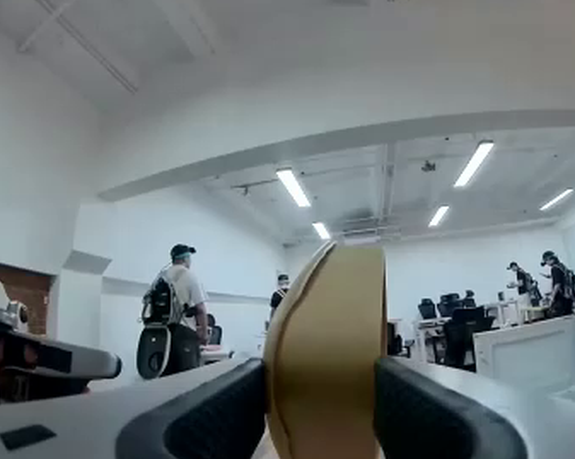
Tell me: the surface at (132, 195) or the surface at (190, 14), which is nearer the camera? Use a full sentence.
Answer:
Between the surface at (190, 14) and the surface at (132, 195), the nearer to the camera turns out to be the surface at (190, 14).
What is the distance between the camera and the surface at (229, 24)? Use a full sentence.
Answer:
From the lens, the surface at (229, 24) is about 2.02 m away.
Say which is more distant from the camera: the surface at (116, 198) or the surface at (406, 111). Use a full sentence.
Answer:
Of the surface at (116, 198) and the surface at (406, 111), the more remote from the camera is the surface at (116, 198).
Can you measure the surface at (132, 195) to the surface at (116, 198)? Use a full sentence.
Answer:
The surface at (132, 195) and the surface at (116, 198) are 0.19 m apart.
